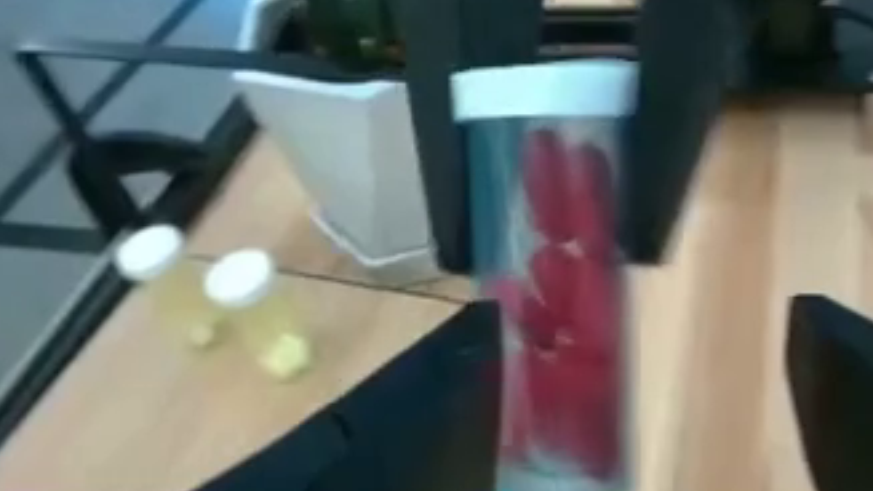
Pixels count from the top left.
In the image, the sideways direction toward the small white-capped bottle at [156, 262] for the gripper is left.
To come in line with the gripper, the white cap at [244, 273] has to travel across the image to the right.
